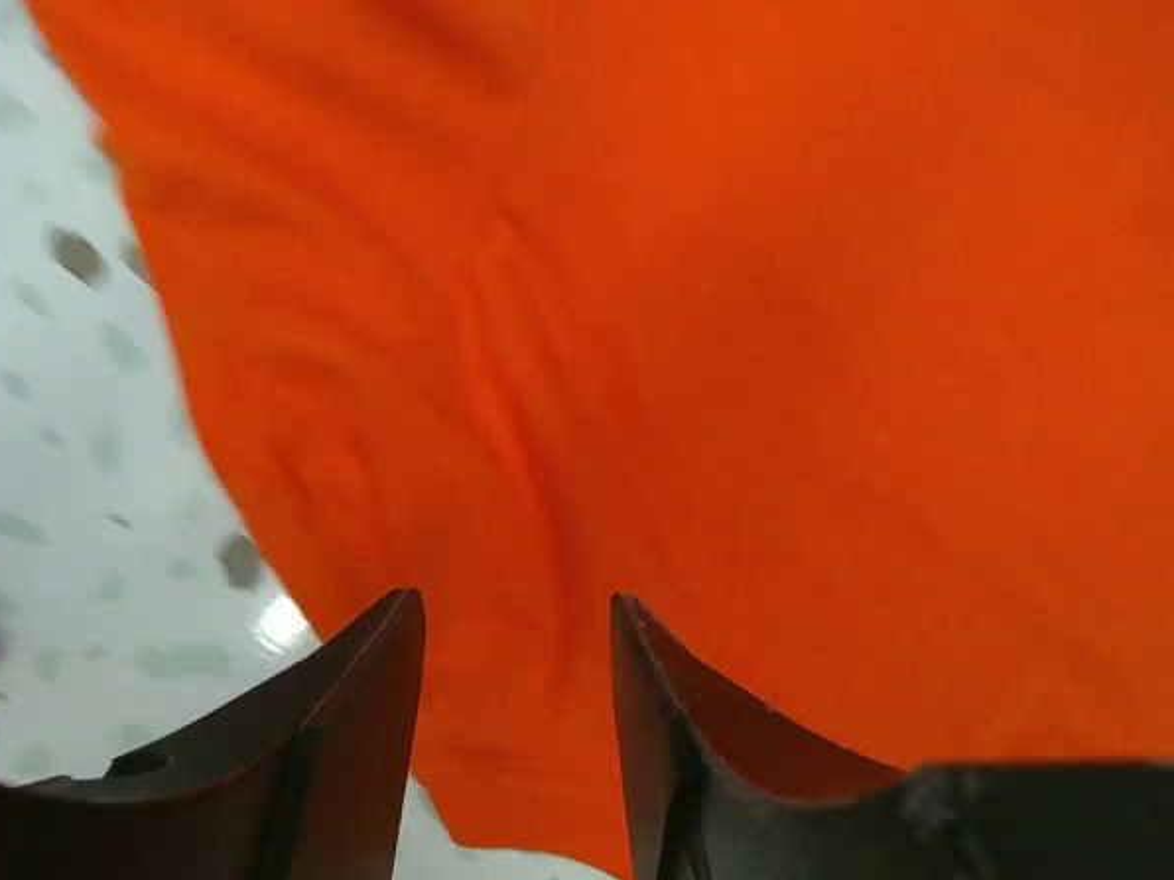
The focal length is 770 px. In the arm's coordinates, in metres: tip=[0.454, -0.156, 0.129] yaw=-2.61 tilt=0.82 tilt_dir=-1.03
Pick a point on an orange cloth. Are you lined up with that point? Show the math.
Orange cloth: at (702, 296)
Where the gripper would land if lowered straight down: (531, 543)
Offset right in the image ≈ 0.055 m
Offset up in the image ≈ 0.082 m
Image right, in the arm's axes = (cos(yaw), sin(yaw)) = (cos(-2.61), sin(-2.61)) = (-0.862, -0.507)
Image up, in the arm's axes = (-sin(yaw), cos(yaw)) = (0.507, -0.862)
Move = offset right × image right + offset up × image up = 0.055 × (-0.862, -0.507) + 0.082 × (0.507, -0.862) = (-0.006, -0.099) m
Target = tip + move = (0.454, -0.156) + (-0.006, -0.099) = (0.448, -0.255) m
Length of the move = √((-0.006)² + (-0.099)²) = 0.099 m
Lined up (within 0.02 m)? 0.099 ≥ 0.02, so no
